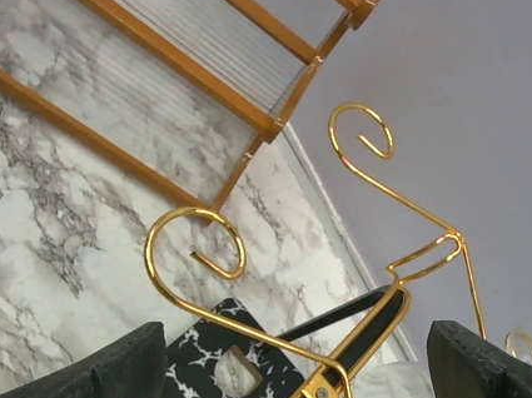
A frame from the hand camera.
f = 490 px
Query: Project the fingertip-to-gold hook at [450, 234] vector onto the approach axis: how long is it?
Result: 16.6 cm
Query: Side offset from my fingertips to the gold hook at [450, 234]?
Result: 10.4 cm right
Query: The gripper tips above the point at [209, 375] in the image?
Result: yes
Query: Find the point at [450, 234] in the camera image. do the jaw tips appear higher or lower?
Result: lower
